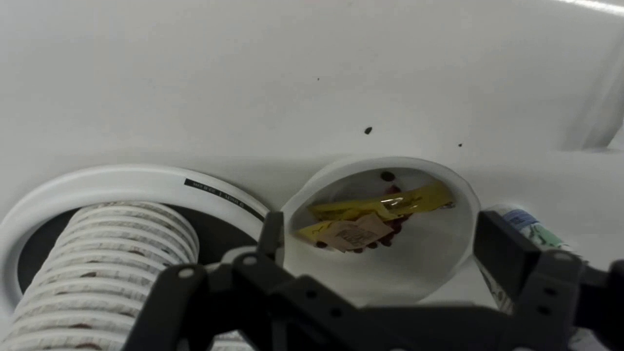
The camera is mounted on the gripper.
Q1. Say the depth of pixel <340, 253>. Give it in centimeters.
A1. 31.9 cm

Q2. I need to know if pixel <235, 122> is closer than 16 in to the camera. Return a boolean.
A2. true

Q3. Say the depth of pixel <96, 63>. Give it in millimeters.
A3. 210 mm

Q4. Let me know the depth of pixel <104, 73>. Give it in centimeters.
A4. 21.4 cm

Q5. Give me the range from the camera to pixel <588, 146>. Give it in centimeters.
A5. 29.0 cm

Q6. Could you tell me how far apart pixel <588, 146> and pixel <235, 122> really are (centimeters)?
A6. 27.9 cm

